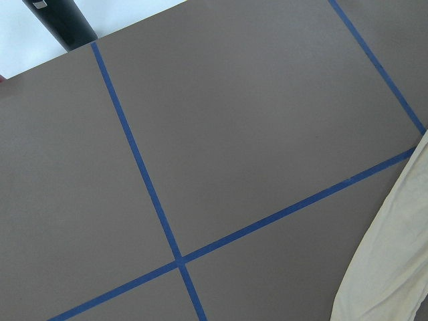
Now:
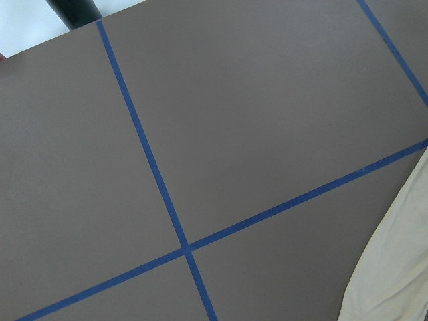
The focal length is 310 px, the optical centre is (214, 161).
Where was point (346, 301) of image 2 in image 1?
[335, 309]
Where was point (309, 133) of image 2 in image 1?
[296, 146]
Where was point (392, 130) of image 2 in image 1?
[376, 140]
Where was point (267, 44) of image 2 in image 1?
[255, 61]
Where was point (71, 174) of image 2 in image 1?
[68, 191]
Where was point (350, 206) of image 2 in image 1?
[337, 216]
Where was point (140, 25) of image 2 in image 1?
[132, 45]
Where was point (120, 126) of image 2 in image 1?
[114, 143]
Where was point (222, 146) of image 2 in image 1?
[213, 160]
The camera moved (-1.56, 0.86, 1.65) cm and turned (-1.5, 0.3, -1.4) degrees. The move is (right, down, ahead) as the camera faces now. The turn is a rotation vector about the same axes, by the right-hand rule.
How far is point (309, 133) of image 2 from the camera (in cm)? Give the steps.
Same point in image 1: (296, 146)
Lens distortion: small
Without the rotation = (296, 146) rotated by (1.5, -0.3, 1.4) degrees = (295, 140)
Disparity in x = 295 − 309 = -14 px
Pixels from centre = 295 − 214 = 81 px
Depth = (focal length × move right − pixels from centre × move ahead) ÷ disparity = (310 × (-1.56) − 81 × 1.65) ÷ (-14) = (-483.6 − 133.65) ÷ (-14) = -617.25 ÷ (-14) = 44.1 cm
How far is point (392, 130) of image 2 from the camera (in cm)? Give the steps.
Same point in image 1: (376, 140)
Lens distortion: small
Without the rotation = (376, 140) rotated by (1.5, -0.3, 1.4) degrees = (375, 136)
Disparity in x = 375 − 392 = -17 px
Pixels from centre = 375 − 214 = 161 px
Depth = (focal length × move right − pixels from centre × move ahead) ÷ disparity = (310 × (-1.56) − 161 × 1.65) ÷ (-17) = (-483.6 − 265.65) ÷ (-17) = -749.25 ÷ (-17) = 44.1 cm
